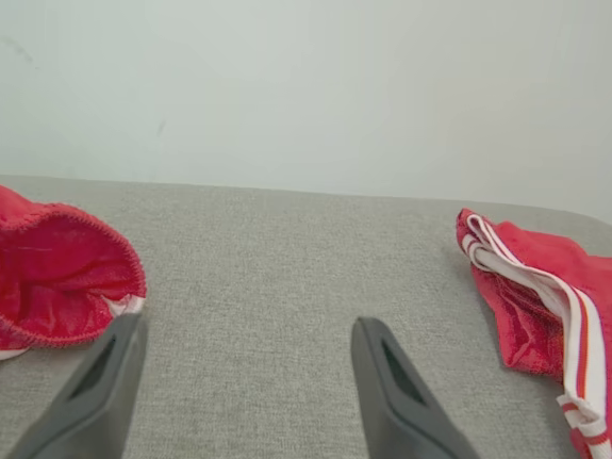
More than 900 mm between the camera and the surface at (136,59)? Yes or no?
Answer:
no
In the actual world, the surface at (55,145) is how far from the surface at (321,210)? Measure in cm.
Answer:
around 40.5 cm
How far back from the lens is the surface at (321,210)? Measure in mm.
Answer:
around 416 mm
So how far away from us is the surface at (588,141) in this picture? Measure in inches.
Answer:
around 26.9 in
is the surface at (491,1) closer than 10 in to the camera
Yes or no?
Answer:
no
